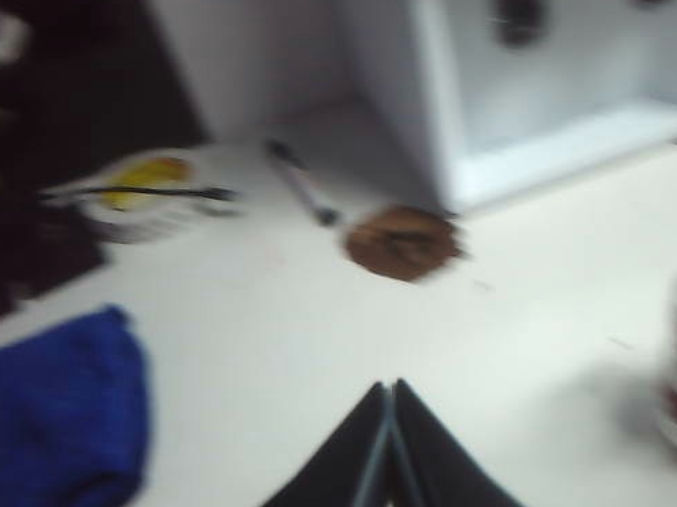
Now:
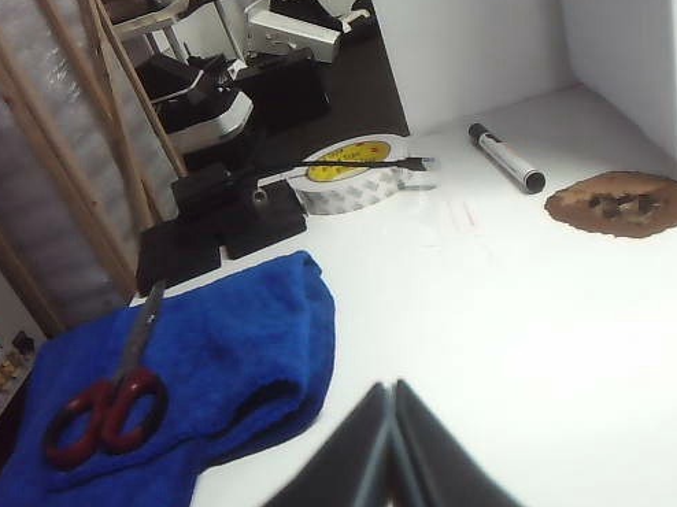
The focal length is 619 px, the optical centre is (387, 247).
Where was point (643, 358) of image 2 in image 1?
hidden
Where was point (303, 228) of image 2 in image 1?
[106, 260]
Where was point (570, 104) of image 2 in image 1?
[360, 120]
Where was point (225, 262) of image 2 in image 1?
[28, 304]
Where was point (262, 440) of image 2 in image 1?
out of view
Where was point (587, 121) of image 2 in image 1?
[374, 142]
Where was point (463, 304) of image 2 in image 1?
[271, 354]
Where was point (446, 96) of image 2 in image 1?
[243, 104]
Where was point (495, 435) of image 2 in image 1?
hidden
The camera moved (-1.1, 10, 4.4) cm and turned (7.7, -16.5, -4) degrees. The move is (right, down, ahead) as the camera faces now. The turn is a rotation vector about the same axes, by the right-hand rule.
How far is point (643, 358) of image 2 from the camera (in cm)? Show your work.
In image 1: hidden, so can't triangulate
Depth: about 31.8 cm
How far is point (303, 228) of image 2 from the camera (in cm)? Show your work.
In image 1: (106, 260)
Lens distortion: small
Corrected for the turn = (106, 260) rotated by (-7.7, 16.5, 4) degrees = (296, 328)
Shift in y = 328 - 228 = 100 px
Pixels from centre = 328 - 247 = 81 px
Depth = (focal length * move down - pixels from centre * move ahead) / shift = (619 * 10 - 81 * 4.4) / 100 = (6190 - 356.4) / 100 = 5833.6 / 100 = 58.3 cm
